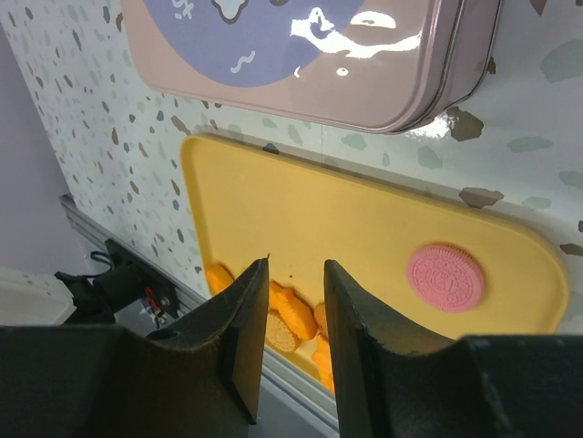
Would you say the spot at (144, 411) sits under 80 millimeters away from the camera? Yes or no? Yes
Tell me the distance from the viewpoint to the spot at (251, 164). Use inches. 11.3 inches or so.
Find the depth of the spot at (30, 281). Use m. Roughly 0.419 meters from the viewpoint.
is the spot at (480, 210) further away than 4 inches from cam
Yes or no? Yes
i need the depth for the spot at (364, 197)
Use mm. 228 millimeters from the camera.
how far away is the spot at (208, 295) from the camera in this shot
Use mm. About 462 millimeters.
